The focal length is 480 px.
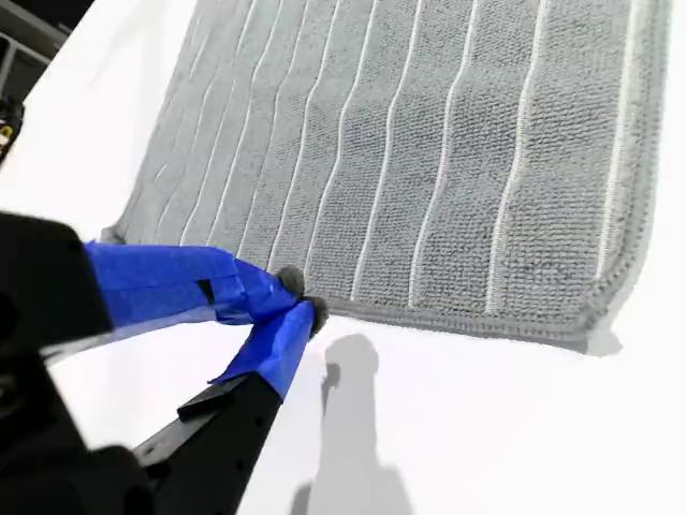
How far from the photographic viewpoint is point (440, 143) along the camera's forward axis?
152 mm

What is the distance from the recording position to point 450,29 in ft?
0.546

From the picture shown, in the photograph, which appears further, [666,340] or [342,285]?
[342,285]

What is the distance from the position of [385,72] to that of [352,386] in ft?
0.377

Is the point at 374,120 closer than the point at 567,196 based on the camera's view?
No

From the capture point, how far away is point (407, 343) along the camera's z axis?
0.140m

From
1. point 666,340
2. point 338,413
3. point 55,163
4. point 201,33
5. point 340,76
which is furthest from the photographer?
point 55,163

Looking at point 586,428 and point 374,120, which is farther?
point 374,120

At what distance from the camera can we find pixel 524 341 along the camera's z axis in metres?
0.119

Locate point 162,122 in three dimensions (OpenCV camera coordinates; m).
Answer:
(-0.121, -0.088, 0.320)

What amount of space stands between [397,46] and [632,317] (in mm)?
127

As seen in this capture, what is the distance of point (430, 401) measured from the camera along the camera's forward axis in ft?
0.425

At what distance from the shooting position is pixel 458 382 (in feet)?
0.414

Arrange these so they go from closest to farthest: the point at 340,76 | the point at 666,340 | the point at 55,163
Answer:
the point at 666,340
the point at 340,76
the point at 55,163

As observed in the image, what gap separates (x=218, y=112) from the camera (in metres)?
0.270

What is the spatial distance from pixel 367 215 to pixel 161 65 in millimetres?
275

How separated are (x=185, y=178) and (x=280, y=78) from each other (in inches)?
3.07

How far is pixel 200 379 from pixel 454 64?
0.500 ft

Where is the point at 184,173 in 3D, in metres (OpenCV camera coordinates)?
(-0.091, -0.047, 0.271)

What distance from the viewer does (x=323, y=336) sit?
16.2 cm

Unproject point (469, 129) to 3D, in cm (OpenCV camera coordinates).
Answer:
(3.7, -3.9, 14.7)

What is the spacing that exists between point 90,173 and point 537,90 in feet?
1.166

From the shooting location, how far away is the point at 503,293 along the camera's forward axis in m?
0.124
